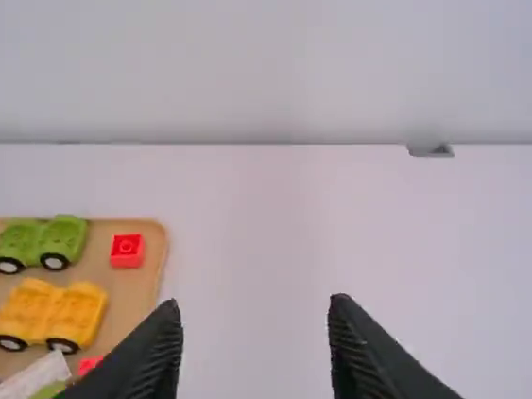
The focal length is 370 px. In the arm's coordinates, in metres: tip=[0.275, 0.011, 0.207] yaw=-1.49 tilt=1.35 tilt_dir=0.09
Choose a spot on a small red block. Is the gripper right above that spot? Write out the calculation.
Small red block: pixel (128, 245)
Going straight down, the gripper lands: below the image
Gap right in the image ≈ -0.144 m
Gap up in the image ≈ 0.219 m
Image right, in the arm's axes = (cos(yaw), sin(yaw)) = (cos(-1.49), sin(-1.49)) = (0.081, -0.997)
Image up, in the arm's axes = (-sin(yaw), cos(yaw)) = (0.997, 0.081)
Move = gap right × image right + gap up × image up = -0.144 × (0.081, -0.997) + 0.219 × (0.997, 0.081) = (0.207, 0.161) m
Goal = tip + move = (0.275, 0.011) + (0.207, 0.161) = (0.482, 0.172) m
Distance to move = √(0.207² + 0.161²) = 0.262 m
Lined up (within 0.02 m)? 0.262 ≥ 0.02, so no
